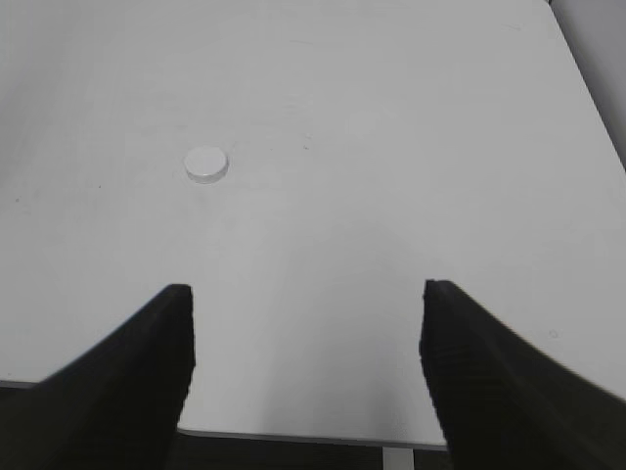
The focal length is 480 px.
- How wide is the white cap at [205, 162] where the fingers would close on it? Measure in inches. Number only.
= 1.5
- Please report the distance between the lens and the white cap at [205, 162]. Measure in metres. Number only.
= 0.444
